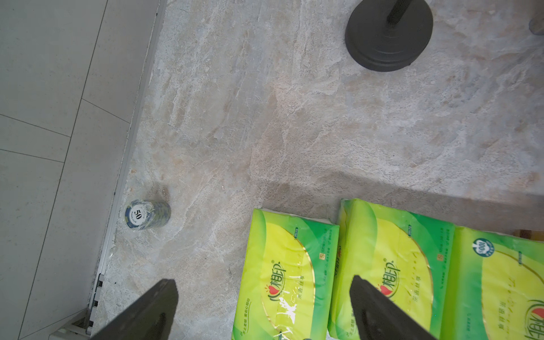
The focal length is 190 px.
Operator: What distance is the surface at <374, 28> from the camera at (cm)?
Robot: ~26.4 centimeters
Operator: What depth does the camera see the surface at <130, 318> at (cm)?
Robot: ~6.7 centimeters
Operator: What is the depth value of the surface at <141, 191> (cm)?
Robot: ~30.0 centimeters
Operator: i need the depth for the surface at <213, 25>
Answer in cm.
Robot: ~32.0 centimeters
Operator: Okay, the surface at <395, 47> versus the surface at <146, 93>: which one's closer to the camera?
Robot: the surface at <395, 47>
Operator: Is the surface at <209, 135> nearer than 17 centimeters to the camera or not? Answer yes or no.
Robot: no
